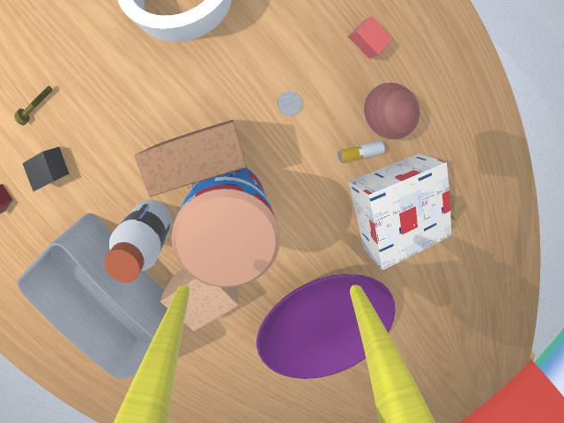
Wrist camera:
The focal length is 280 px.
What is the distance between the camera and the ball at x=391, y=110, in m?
0.227
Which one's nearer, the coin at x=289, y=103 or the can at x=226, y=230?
can
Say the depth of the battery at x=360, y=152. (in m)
0.276
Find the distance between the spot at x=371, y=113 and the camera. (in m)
0.243
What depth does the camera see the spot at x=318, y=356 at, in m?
0.373
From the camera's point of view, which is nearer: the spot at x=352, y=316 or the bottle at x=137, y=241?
bottle at x=137, y=241
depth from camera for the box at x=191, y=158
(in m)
0.194
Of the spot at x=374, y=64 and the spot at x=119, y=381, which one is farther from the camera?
spot at x=119, y=381
